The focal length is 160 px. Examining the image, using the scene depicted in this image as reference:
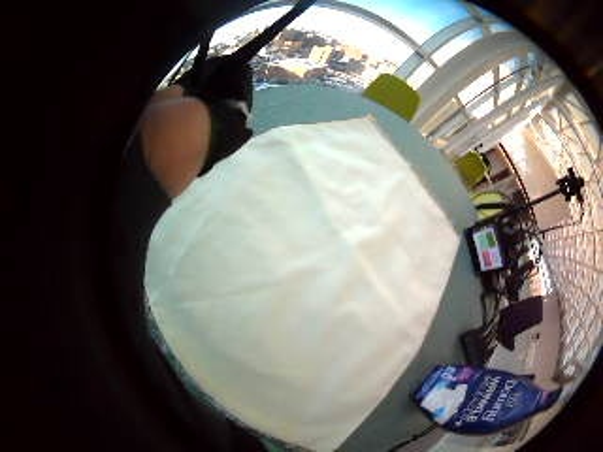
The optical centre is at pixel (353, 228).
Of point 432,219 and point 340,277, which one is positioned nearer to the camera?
point 340,277

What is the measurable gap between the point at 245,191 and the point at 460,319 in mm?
410

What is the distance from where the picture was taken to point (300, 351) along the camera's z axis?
0.103m

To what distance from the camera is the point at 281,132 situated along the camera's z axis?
0.570ft

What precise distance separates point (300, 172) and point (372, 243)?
0.124m

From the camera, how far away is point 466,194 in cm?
51.8

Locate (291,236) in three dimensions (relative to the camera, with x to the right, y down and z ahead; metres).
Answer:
(-0.060, 0.008, 0.142)

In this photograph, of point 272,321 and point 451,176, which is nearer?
point 272,321

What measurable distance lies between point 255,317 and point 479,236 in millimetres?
471

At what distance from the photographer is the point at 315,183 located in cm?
17.8

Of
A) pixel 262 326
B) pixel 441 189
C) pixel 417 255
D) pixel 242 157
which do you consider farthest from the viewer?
pixel 441 189

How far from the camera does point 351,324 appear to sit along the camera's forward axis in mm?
136

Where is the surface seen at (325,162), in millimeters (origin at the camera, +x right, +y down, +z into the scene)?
(-39, -89, 198)

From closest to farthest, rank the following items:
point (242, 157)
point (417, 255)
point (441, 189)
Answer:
1. point (242, 157)
2. point (417, 255)
3. point (441, 189)

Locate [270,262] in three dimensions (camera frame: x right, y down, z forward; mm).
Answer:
(-74, 31, 123)

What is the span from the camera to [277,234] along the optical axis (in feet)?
0.445

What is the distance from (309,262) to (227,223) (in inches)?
3.57

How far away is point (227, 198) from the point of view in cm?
11.9

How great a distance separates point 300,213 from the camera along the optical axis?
0.509 ft

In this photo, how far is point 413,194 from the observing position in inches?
11.00

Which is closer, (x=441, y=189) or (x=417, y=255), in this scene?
(x=417, y=255)

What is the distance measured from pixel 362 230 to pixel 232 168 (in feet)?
0.564

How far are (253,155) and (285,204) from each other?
0.263ft
